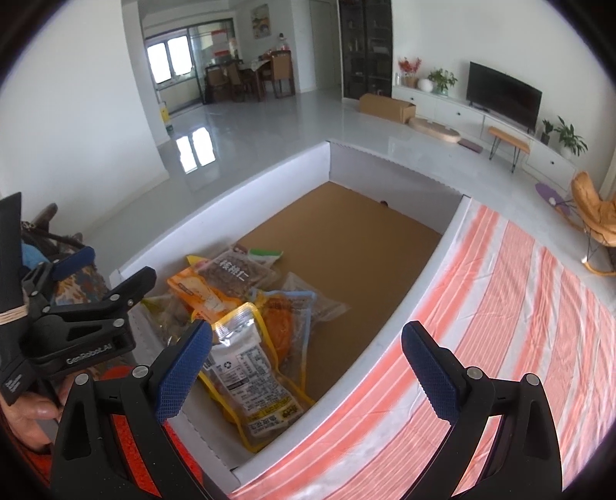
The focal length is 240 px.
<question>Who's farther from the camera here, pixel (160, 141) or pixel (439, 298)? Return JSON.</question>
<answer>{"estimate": "pixel (160, 141)"}</answer>
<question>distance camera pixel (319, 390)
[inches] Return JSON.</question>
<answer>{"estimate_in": 9.4}</answer>
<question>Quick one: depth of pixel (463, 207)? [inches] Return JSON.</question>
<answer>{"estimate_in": 11.7}</answer>
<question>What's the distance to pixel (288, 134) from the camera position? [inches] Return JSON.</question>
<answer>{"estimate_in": 84.8}</answer>
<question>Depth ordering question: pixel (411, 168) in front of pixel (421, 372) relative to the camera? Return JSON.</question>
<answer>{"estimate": false}</answer>
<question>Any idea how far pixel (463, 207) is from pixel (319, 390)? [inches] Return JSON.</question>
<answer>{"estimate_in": 12.6}</answer>
